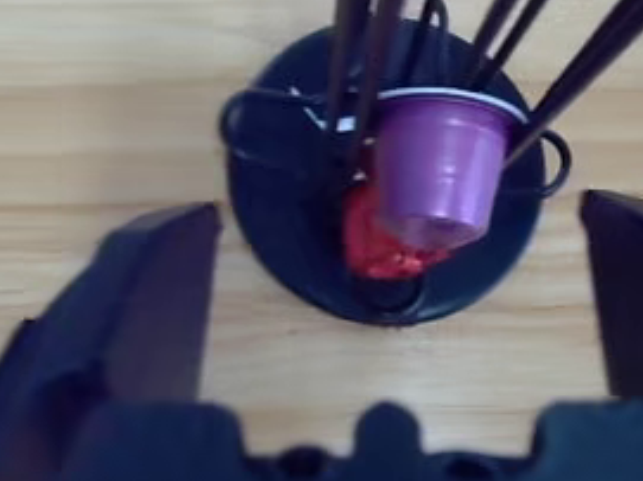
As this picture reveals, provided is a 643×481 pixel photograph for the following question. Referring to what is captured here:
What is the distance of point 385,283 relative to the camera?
234mm

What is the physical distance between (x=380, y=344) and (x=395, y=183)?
10.6cm

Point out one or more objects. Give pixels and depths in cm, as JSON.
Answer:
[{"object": "black capsule stand", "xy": [297, 221], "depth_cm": 23.9}, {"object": "purple capsule", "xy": [437, 162], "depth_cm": 13.8}]

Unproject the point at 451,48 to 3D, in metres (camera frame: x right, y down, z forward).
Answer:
(0.048, -0.070, 0.254)

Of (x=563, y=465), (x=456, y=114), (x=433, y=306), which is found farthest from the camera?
(x=433, y=306)

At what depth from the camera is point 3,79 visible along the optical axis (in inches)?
9.93

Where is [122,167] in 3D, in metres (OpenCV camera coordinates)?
(-0.067, -0.025, 0.247)

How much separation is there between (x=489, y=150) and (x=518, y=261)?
11.4 cm

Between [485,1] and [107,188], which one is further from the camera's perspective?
[485,1]

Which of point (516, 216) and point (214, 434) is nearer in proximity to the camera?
point (214, 434)

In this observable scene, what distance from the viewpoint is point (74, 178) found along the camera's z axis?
24.6 cm

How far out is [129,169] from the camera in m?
0.247

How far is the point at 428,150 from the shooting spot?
0.454 feet

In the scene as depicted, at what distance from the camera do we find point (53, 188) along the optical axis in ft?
0.802

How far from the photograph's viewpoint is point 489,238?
0.787ft

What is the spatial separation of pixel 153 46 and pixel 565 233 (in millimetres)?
163

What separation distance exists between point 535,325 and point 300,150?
0.334ft

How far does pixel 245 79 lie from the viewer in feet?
0.842
